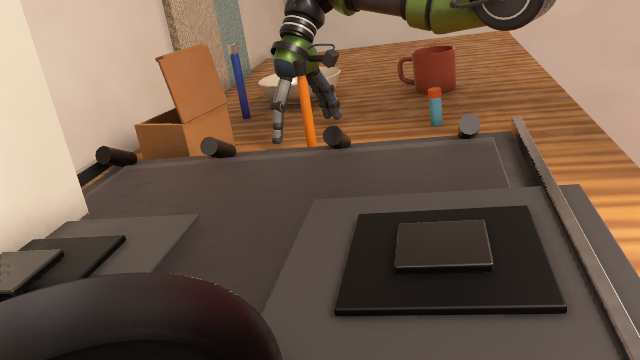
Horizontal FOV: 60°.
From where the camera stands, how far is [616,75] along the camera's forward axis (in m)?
2.127

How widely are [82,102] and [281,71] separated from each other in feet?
1.119

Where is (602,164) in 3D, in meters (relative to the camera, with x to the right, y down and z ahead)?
(0.358, -0.020, 0.698)

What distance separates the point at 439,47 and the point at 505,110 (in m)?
0.276

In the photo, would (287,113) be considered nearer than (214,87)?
No

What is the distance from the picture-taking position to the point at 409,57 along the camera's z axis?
3.860 ft

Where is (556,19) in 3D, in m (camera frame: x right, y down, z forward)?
(0.896, -0.608, 2.088)

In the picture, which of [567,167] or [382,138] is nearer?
[567,167]

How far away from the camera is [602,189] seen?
63.3cm

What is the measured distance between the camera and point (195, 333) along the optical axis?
360 mm

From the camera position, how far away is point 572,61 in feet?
7.005

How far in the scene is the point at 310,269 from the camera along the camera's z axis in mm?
444

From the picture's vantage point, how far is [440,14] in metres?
0.802

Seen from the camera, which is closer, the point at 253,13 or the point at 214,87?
the point at 214,87

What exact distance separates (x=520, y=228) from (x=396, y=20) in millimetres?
1880

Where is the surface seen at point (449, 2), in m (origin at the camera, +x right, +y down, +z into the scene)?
(0.185, -0.253, 0.787)

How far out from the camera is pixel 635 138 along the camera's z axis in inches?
86.76

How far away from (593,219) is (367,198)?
206mm

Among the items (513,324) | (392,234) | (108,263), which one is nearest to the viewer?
(513,324)

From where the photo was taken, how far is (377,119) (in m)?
1.037

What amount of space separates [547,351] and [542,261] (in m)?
0.090

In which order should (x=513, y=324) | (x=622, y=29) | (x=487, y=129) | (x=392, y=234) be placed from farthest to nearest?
(x=622, y=29) > (x=487, y=129) > (x=392, y=234) > (x=513, y=324)
